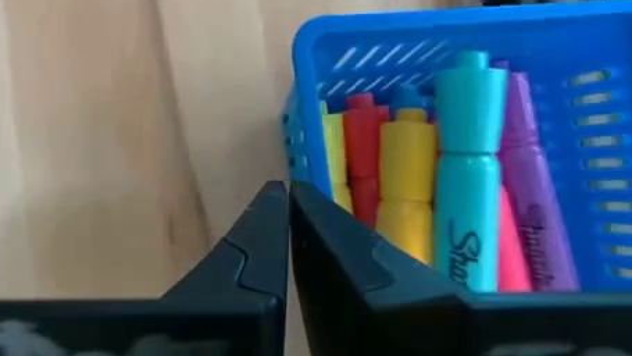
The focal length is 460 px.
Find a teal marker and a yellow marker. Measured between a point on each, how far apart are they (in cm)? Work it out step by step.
Teal marker: at (470, 84), depth ~ 12.7 cm
Yellow marker: at (409, 138), depth ~ 13.0 cm
Offset across the image ~ 2.2 cm
Depth offset = 13.0 - 12.7 = 0.3 cm
Straight-line distance = sqrt(offset across the image**2 + depth offset**2) = sqrt(2.2**2 + 0.3**2) = 2.2 cm
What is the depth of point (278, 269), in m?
0.065
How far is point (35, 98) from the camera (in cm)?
14.7
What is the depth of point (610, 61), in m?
0.137
